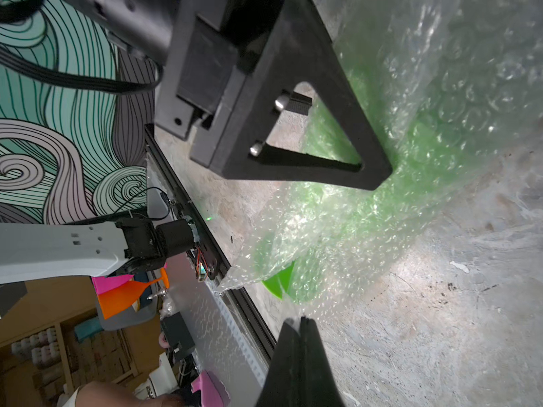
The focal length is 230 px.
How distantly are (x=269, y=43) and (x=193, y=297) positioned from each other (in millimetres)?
634

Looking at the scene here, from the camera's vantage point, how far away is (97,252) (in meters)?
0.339

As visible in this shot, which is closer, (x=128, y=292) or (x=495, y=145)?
(x=495, y=145)

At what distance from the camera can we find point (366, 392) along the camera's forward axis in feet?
0.769

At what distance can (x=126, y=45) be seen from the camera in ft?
0.353

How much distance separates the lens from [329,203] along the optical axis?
13.4cm

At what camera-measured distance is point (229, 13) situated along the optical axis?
0.069 m

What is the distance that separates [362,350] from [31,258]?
1.211 feet

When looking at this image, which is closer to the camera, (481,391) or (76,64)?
(481,391)

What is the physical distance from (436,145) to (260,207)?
0.801ft

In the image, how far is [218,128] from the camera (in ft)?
0.280

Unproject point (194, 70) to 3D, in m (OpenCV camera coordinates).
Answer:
(-0.025, -0.041, 0.078)

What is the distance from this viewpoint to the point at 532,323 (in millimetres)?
124

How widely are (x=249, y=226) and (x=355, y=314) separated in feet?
0.623

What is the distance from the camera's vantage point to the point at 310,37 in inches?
2.58

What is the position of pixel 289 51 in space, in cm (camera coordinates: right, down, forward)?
(0.6, -4.2, 6.7)

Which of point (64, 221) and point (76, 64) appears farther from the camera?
point (64, 221)

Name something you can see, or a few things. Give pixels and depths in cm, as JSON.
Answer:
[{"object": "loose bubble wrap", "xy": [353, 226], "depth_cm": 13.9}]
